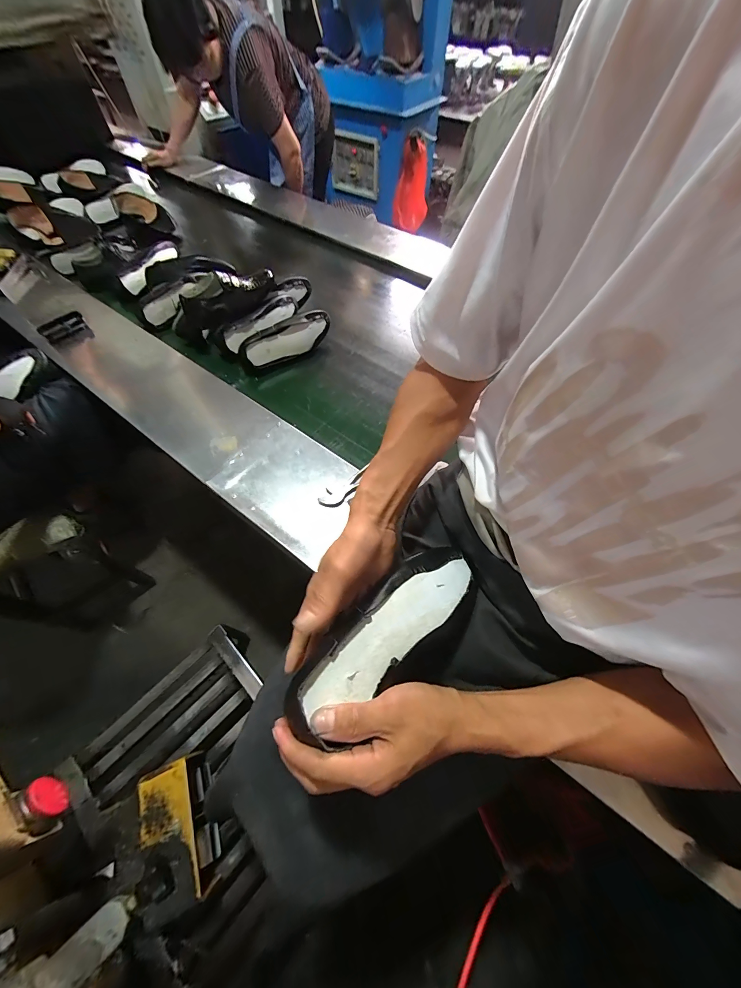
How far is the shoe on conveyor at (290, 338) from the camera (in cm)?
89.3
